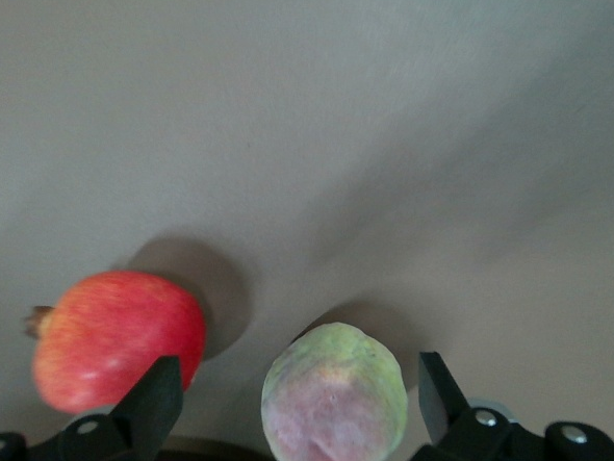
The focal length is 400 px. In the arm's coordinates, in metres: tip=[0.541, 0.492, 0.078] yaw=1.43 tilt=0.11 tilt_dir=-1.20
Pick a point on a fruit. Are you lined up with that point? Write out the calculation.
Fruit: at (335, 400)
Going straight down, the gripper lands at: (319, 296)
Offset right in the picture ≈ 0.013 m
Offset up in the picture ≈ -0.022 m
Picture right, in the arm's axes = (cos(yaw), sin(yaw)) = (cos(1.43), sin(1.43)) = (0.140, 0.990)
Picture up, in the arm's axes = (-sin(yaw), cos(yaw)) = (-0.990, 0.140)
Move = offset right × picture right + offset up × picture up = 0.013 × (0.140, 0.990) + (-0.022) × (-0.990, 0.140) = (0.024, 0.010) m
New position = tip + move = (0.541, 0.492) + (0.024, 0.010) = (0.565, 0.502) m
Length of the move = √(0.024² + 0.010²) = 0.026 m
Lined up (within 0.02 m)? 0.026 ≥ 0.02, so no
